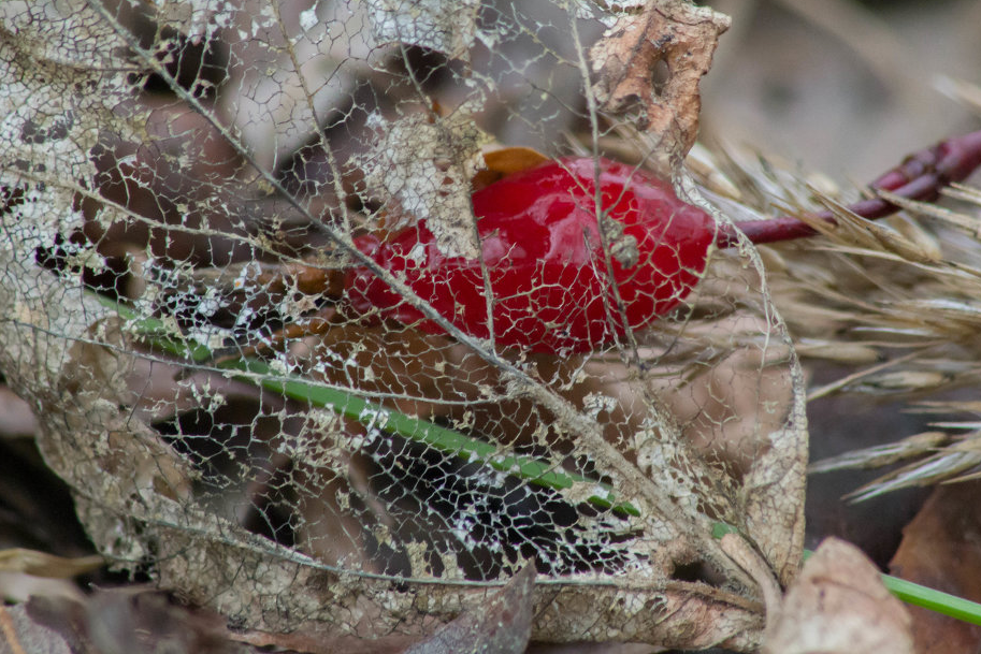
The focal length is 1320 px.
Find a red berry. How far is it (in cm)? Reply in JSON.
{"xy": [549, 258], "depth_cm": 6.7}
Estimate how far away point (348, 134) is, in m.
0.067
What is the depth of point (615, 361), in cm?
7.0
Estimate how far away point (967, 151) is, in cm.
8.1
